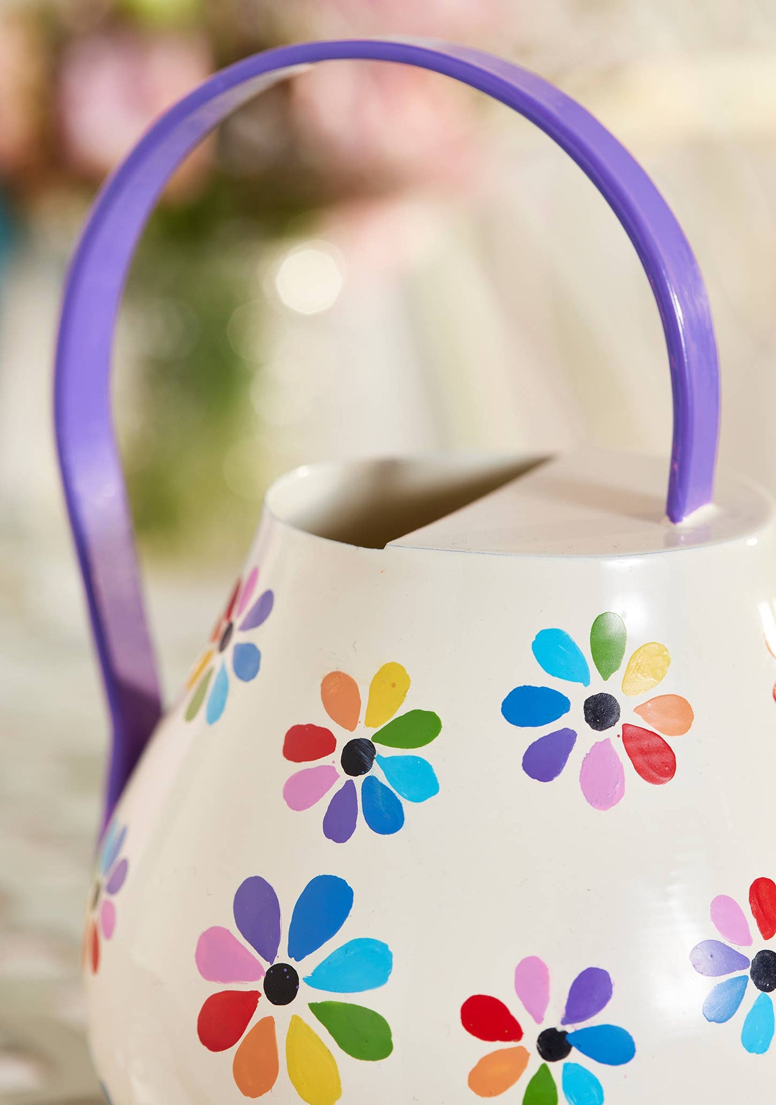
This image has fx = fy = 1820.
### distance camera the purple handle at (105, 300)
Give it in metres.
0.481 m

